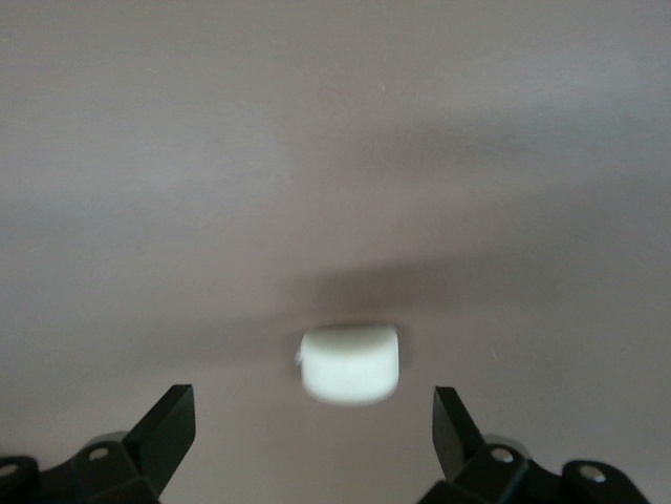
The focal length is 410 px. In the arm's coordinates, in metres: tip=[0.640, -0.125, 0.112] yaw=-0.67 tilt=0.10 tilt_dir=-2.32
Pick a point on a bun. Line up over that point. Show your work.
Bun: pixel (351, 363)
Where the gripper would land: (324, 318)
Gap right in the image: about 0.017 m
Gap up in the image: about -0.013 m
Image right, in the arm's axes = (cos(yaw), sin(yaw)) = (cos(-0.67), sin(-0.67)) = (0.784, -0.621)
Image up, in the arm's axes = (-sin(yaw), cos(yaw)) = (0.621, 0.784)
Move = gap right * image right + gap up * image up = 0.017 * (0.784, -0.621) + (-0.013) * (0.621, 0.784) = (0.005, -0.021) m
Goal = tip + move = (0.640, -0.125) + (0.005, -0.021) = (0.645, -0.146) m
Length of the move = sqrt(0.005^2 + (-0.021)^2) = 0.022 m
Lined up to begin with (within 0.02 m)? 0.022 >= 0.02, so no
